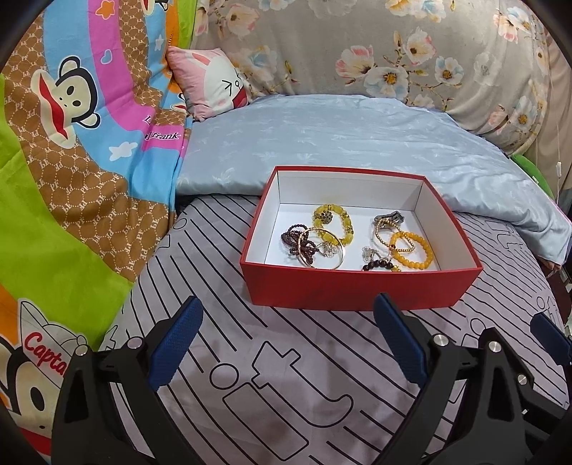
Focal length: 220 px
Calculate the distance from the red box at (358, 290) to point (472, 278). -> The real-world distance between the red box at (358, 290) and point (472, 278) is approximately 12.3 cm.
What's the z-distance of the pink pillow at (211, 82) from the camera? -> The pink pillow at (211, 82) has a depth from the camera of 65.6 cm.
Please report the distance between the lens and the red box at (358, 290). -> The depth of the red box at (358, 290) is 17.4 cm.
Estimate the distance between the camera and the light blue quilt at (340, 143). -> From the viewpoint of this photo, the light blue quilt at (340, 143) is 44.8 cm away.
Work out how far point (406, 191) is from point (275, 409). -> The estimated distance from point (275, 409) to point (406, 191) is 32.7 cm.
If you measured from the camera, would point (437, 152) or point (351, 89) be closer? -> Comparing point (437, 152) with point (351, 89), the nearer to the camera is point (437, 152).
